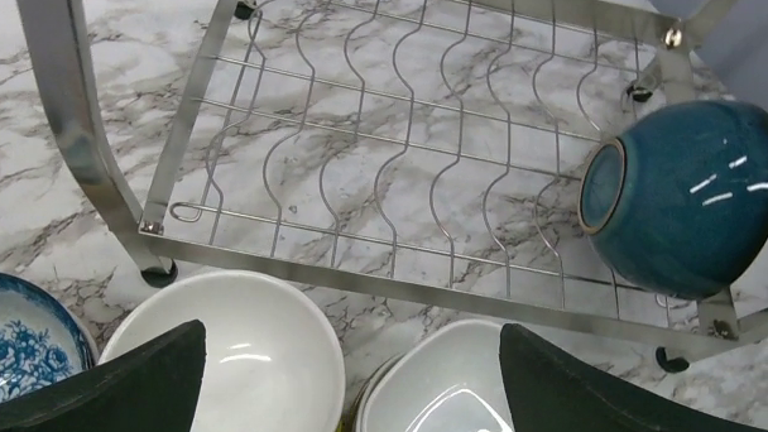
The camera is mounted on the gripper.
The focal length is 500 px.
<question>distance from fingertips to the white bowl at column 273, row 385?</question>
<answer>6 inches</answer>
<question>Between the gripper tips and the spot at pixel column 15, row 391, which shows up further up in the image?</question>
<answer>the gripper tips</answer>
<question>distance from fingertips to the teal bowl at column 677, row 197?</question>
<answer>8 inches</answer>
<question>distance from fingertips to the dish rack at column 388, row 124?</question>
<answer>12 inches</answer>
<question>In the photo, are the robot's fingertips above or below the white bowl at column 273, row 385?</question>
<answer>above</answer>
